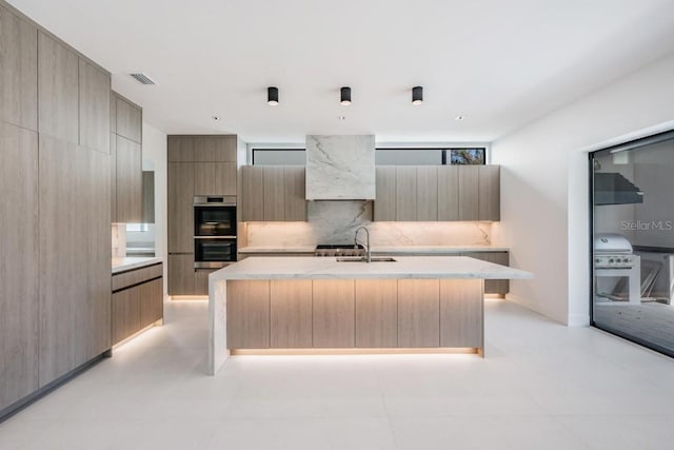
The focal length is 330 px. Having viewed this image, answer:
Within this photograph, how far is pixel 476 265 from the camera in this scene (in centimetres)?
319

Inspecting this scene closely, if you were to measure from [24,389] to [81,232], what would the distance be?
122cm

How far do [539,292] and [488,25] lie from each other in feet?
12.4

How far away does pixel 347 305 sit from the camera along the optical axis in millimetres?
3176

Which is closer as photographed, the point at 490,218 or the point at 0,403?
the point at 0,403

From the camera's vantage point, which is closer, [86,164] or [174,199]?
[86,164]

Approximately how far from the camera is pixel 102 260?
10.3 ft

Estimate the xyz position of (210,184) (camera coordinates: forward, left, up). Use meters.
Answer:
(5.48, 2.09, 0.66)

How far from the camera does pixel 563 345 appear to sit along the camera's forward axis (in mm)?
3531

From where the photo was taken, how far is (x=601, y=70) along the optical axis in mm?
3205

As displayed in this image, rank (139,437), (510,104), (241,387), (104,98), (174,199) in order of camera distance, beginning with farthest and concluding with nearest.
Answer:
(174,199) → (510,104) → (104,98) → (241,387) → (139,437)

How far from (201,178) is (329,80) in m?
3.07

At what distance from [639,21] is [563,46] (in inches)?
18.3

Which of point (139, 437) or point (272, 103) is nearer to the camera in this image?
point (139, 437)

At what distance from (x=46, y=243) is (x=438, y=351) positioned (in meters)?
3.48

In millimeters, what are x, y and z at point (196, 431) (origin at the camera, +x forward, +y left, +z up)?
(2094, 887, -1302)

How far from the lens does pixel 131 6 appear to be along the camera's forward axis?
2244 mm

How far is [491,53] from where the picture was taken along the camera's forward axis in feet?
9.37

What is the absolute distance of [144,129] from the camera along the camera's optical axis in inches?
193

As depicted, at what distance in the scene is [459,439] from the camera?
1995 mm

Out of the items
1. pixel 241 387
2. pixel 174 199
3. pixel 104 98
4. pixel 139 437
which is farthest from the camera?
pixel 174 199

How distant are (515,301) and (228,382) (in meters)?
4.63

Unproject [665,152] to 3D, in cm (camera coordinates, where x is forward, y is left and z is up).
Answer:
(329, -325, 72)
